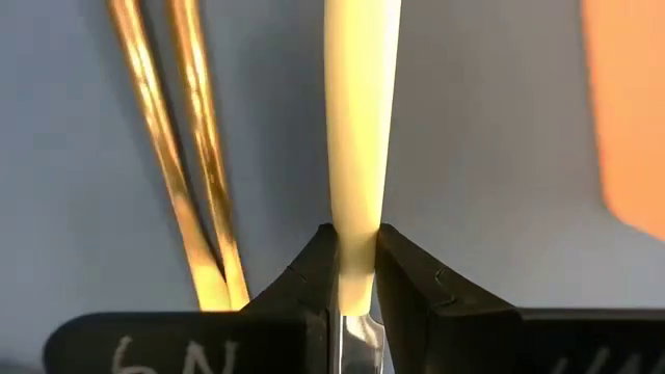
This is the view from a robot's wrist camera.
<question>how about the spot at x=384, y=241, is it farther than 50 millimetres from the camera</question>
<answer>Yes.</answer>
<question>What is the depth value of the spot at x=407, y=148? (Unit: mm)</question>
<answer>I'd say 115 millimetres.</answer>
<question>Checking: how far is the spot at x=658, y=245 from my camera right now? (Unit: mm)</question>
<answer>Somewhere near 137 millimetres.</answer>
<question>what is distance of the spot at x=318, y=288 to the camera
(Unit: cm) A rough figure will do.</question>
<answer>I'd say 7 centimetres.</answer>
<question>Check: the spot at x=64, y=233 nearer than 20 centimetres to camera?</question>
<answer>Yes.</answer>
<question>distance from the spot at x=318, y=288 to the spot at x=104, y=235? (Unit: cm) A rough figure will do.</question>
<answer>My estimate is 8 centimetres.</answer>
